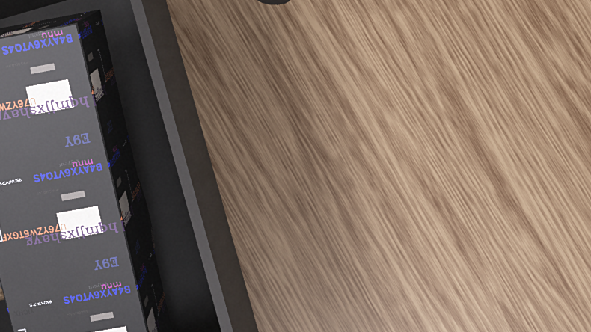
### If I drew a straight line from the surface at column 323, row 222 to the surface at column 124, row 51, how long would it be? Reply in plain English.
The 3D distance between the surface at column 323, row 222 and the surface at column 124, row 51 comes to 18 centimetres.

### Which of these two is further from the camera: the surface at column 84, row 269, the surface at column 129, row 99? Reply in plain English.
Of the surface at column 84, row 269 and the surface at column 129, row 99, the one farther from the camera is the surface at column 129, row 99.

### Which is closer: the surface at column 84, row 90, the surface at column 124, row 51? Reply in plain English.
Comparing how far the surface at column 84, row 90 and the surface at column 124, row 51 are from the camera, the nearer is the surface at column 84, row 90.

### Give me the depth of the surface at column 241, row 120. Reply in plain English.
The surface at column 241, row 120 sits 81 centimetres from the camera.

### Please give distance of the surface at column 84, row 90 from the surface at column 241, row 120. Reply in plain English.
The distance separating the surface at column 84, row 90 and the surface at column 241, row 120 is roughly 20 centimetres.

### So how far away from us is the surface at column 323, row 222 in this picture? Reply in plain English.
Along the camera's viewing axis, the surface at column 323, row 222 is 80 centimetres out.

